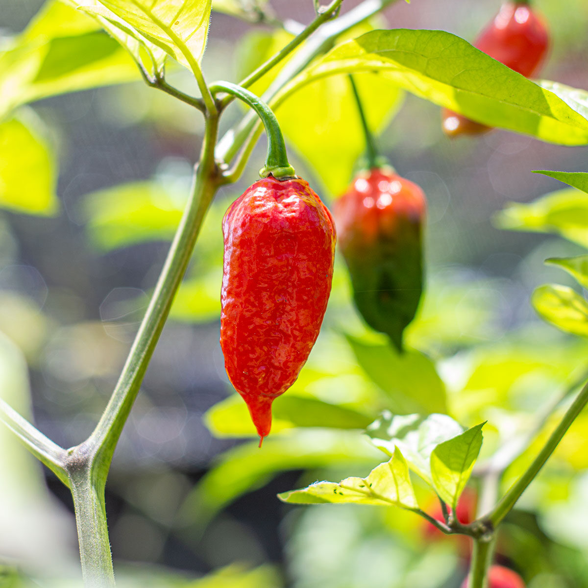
### Compare the spot at pixel x=420, y=369 with the pointed green leaf at x=363, y=488: which one is closer to the camera? Reply in plain English.
Closer: the pointed green leaf at x=363, y=488

### Compare the spot at pixel x=377, y=268 with the thick green stem at x=159, y=307: which one is closer to the camera? Reply in plain English.
Closer: the thick green stem at x=159, y=307

### Compare the spot at pixel x=125, y=394 with the spot at pixel x=417, y=400: which one is closer to the camera? Reply in plain English.
Closer: the spot at pixel x=125, y=394

### Compute the depth of the ripe red pepper at x=272, y=288 in camera coordinates. Use cm. Reply in plain English.
It's roughly 20.9 cm from the lens.

### Compute the norm of the vector from the pointed green leaf at x=363, y=488 to the thick green stem at x=159, y=307. Use cm. Reply in plain English.
Straight line: 6.3 cm.

